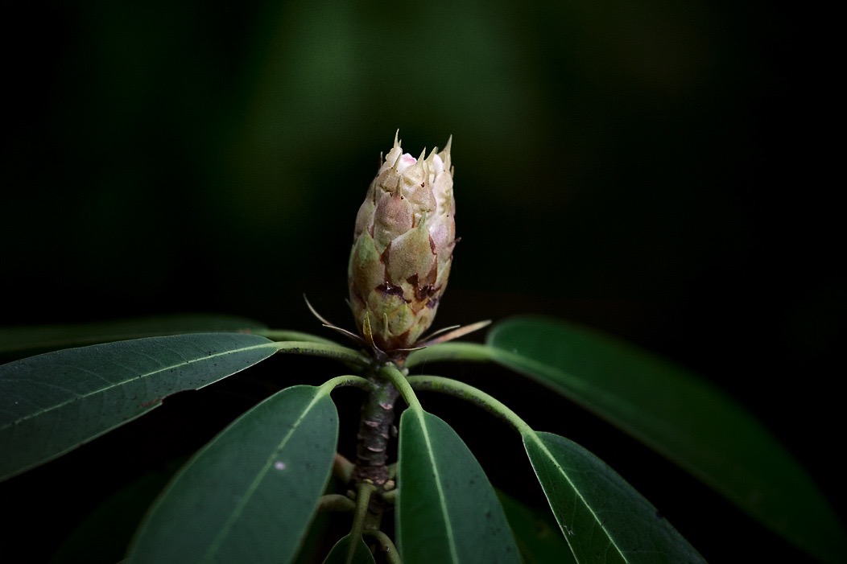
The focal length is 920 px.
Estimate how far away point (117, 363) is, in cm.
18.5
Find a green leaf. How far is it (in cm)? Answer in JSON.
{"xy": [601, 508], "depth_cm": 19.3}
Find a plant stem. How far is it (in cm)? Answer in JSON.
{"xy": [375, 433], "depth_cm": 21.4}
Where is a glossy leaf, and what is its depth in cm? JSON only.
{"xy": [247, 486], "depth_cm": 15.9}
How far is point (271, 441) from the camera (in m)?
0.169
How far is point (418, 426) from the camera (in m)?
0.185
